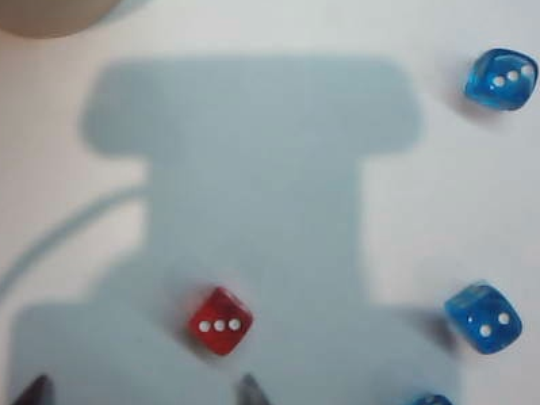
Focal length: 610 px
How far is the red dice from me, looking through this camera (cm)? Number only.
14.7
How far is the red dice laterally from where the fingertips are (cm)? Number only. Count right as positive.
1.2
